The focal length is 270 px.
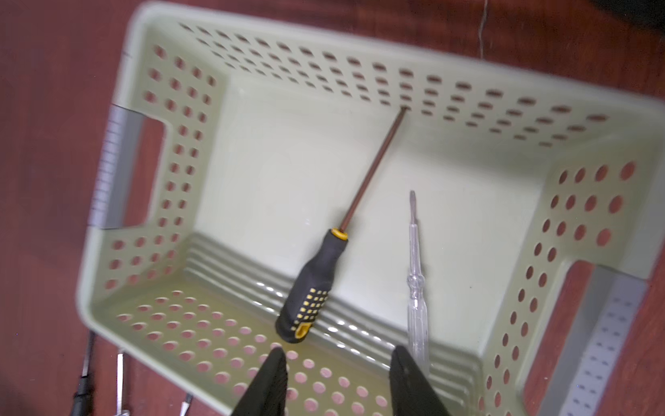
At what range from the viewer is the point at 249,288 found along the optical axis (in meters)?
0.250

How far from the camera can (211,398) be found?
168 mm

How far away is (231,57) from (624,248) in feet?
0.839

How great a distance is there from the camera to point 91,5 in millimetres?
304

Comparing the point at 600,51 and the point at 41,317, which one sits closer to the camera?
the point at 600,51

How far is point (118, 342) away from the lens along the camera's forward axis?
0.189 metres

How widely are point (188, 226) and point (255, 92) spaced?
13.0 cm

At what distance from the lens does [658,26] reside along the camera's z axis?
14.9 centimetres

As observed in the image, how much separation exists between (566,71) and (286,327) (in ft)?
0.855

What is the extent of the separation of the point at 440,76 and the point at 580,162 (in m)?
0.096

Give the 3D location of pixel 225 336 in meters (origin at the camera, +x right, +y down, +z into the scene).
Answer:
(-0.084, 0.094, 0.216)

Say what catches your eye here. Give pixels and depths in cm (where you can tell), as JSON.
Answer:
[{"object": "bin", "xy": [143, 16], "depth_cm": 18.0}, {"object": "clear screwdriver", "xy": [415, 289]}, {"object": "black-and-yellow screwdriver", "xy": [315, 281], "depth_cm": 20.8}]

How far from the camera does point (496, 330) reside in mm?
188

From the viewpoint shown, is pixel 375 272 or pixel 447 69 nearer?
pixel 447 69

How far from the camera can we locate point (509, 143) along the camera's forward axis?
0.581ft

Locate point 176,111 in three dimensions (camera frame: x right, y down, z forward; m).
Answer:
(-0.120, -0.070, 0.215)

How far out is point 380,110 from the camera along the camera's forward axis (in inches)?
8.08

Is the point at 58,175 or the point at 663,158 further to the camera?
the point at 58,175
